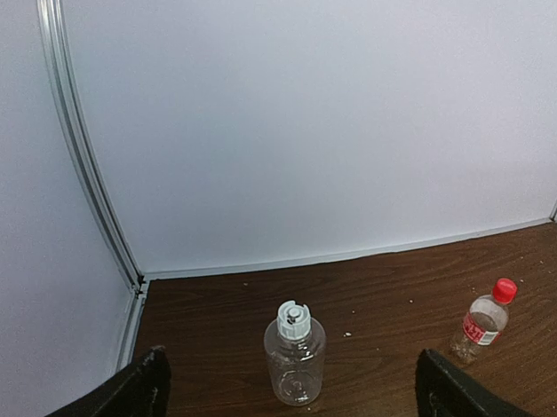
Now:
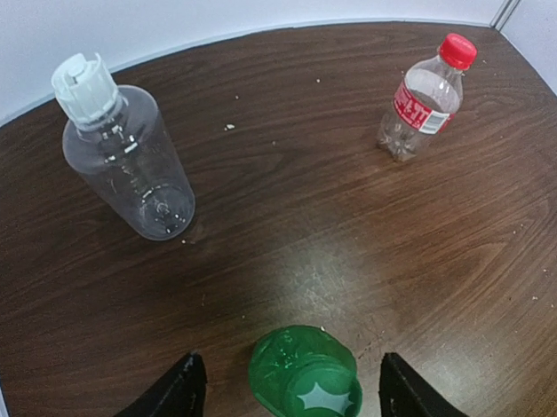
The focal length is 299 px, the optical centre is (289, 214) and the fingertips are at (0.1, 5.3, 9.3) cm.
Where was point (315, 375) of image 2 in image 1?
out of view
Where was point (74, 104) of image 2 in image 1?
[291, 330]
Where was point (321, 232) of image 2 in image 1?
[404, 412]
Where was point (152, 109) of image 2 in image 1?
[322, 335]
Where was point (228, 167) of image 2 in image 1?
[345, 363]
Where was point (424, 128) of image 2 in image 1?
[481, 342]
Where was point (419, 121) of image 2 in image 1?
[478, 338]
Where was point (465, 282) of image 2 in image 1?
out of view
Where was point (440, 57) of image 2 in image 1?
[492, 296]
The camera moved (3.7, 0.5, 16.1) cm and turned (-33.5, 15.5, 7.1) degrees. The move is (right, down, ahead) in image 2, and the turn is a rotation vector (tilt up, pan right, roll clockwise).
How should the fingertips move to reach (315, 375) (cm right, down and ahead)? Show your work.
Match in image 1: out of view, so can't triangulate
Depth ≈ 10.7 cm
Right of the camera ≈ 1.0 cm
Down from the camera ≈ 6.4 cm
Offset = (right, down, depth) − fingertips = (1.0, 6.4, 10.7) − (0.1, 5.3, 9.3) = (0.9, 1.1, 1.4) cm
Between the fingers? maybe
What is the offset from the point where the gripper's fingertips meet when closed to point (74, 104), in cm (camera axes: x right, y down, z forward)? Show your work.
Match in image 1: (291, 330)
Lens distortion: too large to triangulate
Depth ≈ 11.8 cm
Right of the camera ≈ -11.0 cm
Down from the camera ≈ -5.6 cm
Offset = (right, down, depth) − fingertips = (-11.0, -5.6, 11.8) − (0.1, 5.3, 9.3) = (-11.1, -10.9, 2.5) cm
Between the fingers? no
